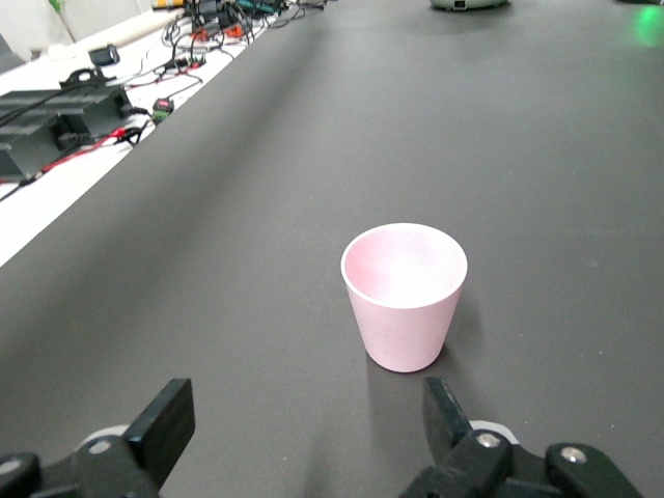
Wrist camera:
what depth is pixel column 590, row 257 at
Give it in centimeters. 34.6 centimeters
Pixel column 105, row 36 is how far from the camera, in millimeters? 1347 millimeters
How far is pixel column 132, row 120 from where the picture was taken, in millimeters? 707 millimeters
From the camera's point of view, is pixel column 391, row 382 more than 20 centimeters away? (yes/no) Yes
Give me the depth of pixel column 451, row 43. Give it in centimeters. 87.6 centimeters
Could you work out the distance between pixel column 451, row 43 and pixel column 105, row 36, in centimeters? 116.8 centimeters
